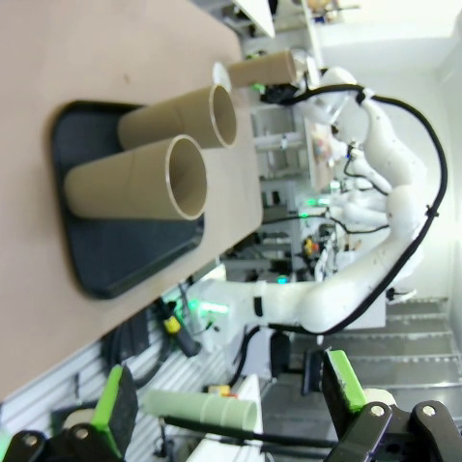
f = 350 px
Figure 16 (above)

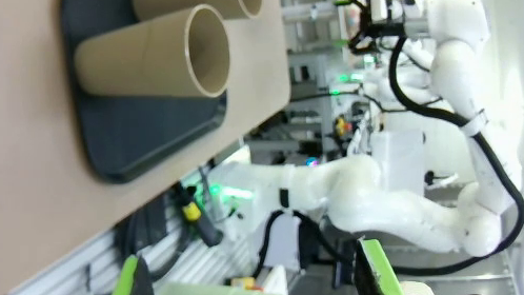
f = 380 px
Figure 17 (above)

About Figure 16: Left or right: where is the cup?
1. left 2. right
1
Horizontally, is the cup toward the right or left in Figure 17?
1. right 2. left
2
